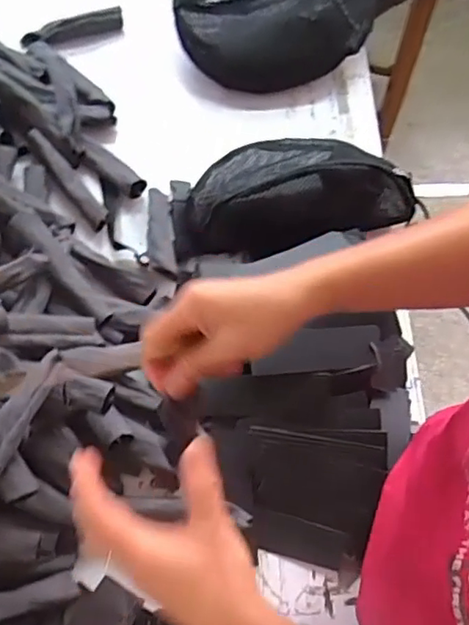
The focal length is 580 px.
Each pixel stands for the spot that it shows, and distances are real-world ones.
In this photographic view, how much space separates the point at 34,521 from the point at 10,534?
2.8 centimetres

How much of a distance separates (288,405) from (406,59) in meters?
1.43

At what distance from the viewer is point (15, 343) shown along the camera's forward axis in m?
0.58

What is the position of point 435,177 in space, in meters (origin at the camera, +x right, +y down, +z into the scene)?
(0.618, -0.400, 1.922)

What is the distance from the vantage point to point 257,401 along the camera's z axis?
25.48 inches

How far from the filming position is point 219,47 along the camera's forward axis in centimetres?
86.7

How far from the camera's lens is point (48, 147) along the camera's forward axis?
0.78 metres

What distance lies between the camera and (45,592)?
55.0 centimetres

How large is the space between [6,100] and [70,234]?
0.21 meters

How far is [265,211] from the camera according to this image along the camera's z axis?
748 mm

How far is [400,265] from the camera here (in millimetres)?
454

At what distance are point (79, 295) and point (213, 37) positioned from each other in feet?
1.43

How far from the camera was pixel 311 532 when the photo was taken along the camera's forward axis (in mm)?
625

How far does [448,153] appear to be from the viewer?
6.479 feet

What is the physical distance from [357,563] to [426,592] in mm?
217

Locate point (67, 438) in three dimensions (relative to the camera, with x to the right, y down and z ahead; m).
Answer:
(-0.174, 0.134, 0.584)

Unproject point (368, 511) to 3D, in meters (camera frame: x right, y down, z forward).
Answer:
(0.145, 0.224, 0.629)
